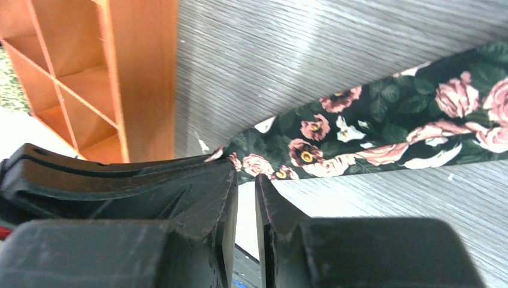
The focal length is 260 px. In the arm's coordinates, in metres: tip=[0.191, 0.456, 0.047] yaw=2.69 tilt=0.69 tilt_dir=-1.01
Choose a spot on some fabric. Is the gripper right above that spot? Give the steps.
Fabric: at (422, 119)
Spot straight below the gripper: (268, 159)
Error right in the picture ≈ 0.073 m
Error up in the picture ≈ 0.046 m
Picture right, in the arm's axes = (cos(yaw), sin(yaw)) = (cos(2.69), sin(2.69)) = (-0.900, 0.436)
Picture up, in the arm's axes = (-sin(yaw), cos(yaw)) = (-0.436, -0.900)
Move = error right × picture right + error up × picture up = 0.073 × (-0.900, 0.436) + 0.046 × (-0.436, -0.900) = (-0.086, -0.010) m
New position = tip + move = (0.191, 0.456) + (-0.086, -0.010) = (0.105, 0.446) m
Distance to move = √((-0.086)² + (-0.010)²) = 0.087 m
Lined up (within 0.02 m)? 0.087 ≥ 0.02, so no
